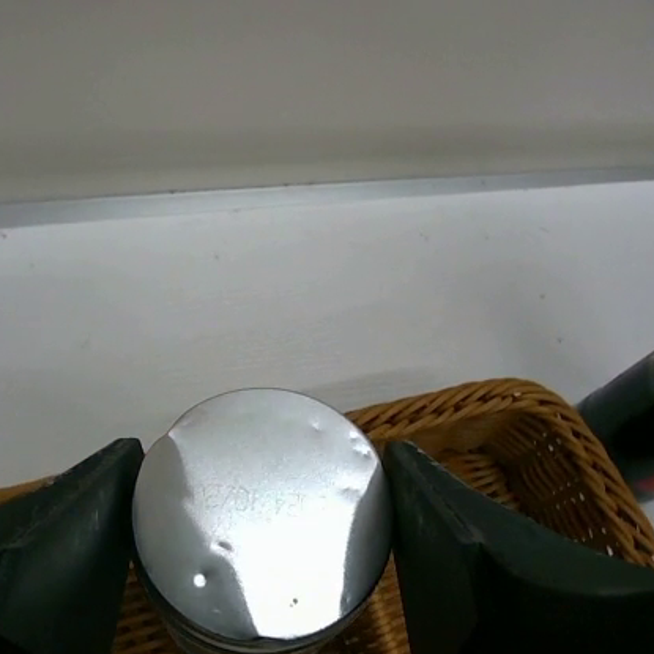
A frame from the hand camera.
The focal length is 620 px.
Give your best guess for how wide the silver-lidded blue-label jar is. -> Side to side, the width of the silver-lidded blue-label jar is about 59 mm.
